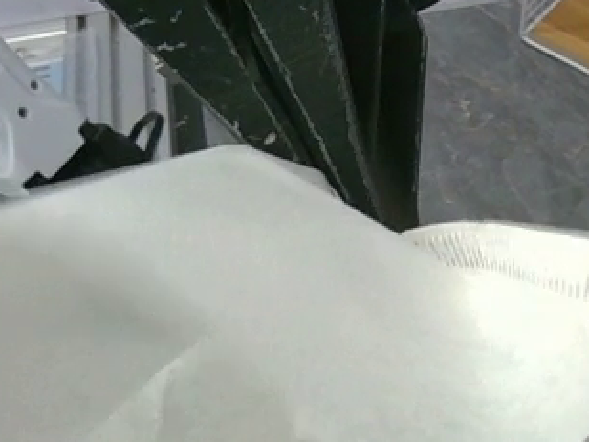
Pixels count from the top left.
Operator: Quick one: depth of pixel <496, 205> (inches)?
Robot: 26.0 inches
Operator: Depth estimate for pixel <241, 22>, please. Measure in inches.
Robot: 6.8 inches
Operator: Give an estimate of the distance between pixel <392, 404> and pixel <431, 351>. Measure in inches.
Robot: 0.4 inches
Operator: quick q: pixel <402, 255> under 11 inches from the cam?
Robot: Yes
